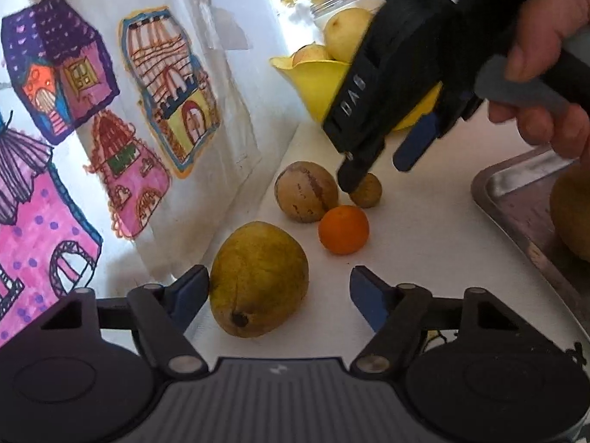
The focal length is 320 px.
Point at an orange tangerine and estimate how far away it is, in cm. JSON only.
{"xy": [344, 230], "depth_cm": 20.0}
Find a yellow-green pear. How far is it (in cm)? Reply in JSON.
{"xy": [259, 279], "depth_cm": 14.8}
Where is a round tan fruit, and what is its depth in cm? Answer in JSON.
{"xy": [306, 192], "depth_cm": 23.5}
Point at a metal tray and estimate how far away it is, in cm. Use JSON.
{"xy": [513, 188], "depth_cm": 19.9}
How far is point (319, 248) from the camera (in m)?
0.221
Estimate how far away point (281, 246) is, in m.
0.161
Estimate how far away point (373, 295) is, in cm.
10.8
